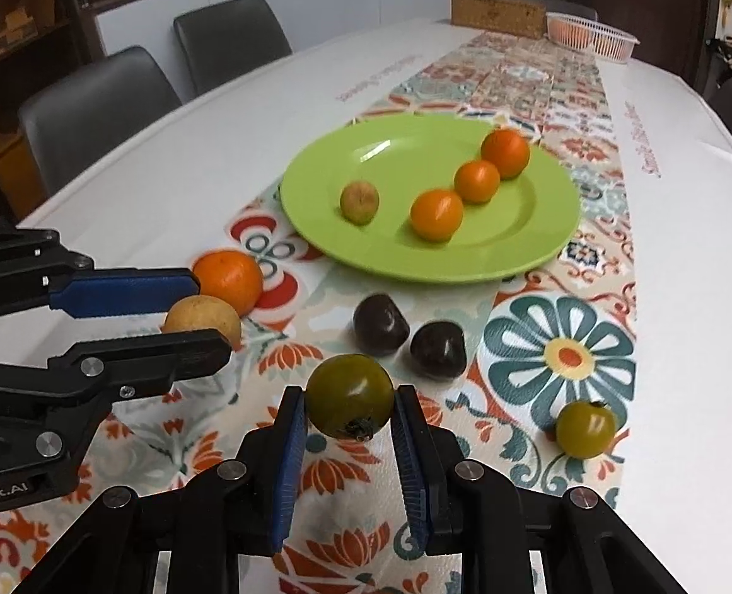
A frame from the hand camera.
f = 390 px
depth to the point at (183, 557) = 49 millimetres.
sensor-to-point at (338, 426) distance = 111 millimetres.
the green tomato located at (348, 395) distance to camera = 109 millimetres.
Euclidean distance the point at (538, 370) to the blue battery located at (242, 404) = No blue battery in view.
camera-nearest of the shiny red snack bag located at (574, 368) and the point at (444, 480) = Not visible.
